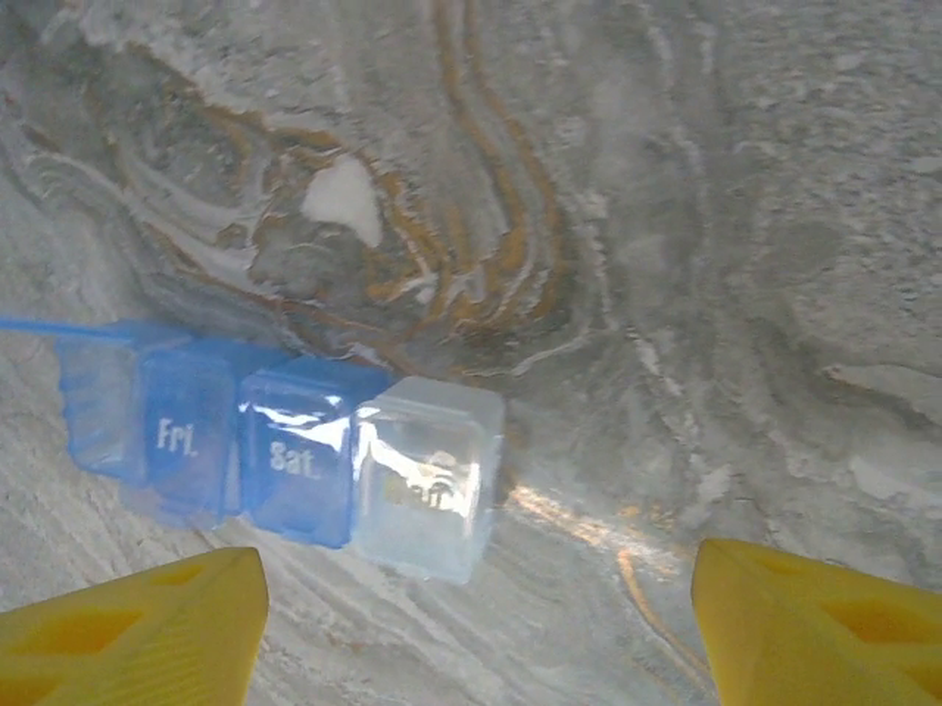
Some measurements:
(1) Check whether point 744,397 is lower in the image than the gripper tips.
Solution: No.
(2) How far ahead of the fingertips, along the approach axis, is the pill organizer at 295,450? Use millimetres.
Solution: 36 millimetres.
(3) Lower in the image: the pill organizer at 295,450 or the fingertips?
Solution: The fingertips.
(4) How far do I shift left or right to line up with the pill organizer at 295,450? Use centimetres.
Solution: Left 4.0 centimetres.
